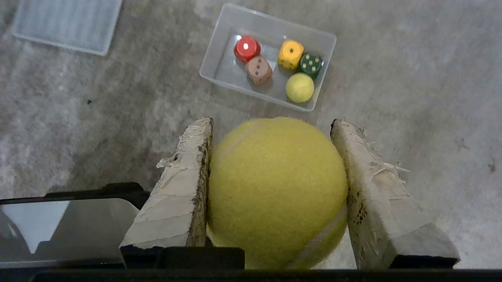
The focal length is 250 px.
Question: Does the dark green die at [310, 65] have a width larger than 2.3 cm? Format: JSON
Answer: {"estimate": true}

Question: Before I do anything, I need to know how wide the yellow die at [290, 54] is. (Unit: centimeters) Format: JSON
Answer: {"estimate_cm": 5.2}

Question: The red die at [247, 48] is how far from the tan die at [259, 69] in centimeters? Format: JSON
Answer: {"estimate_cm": 5.7}

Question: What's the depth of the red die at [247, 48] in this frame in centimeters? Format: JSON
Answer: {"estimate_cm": 57.4}

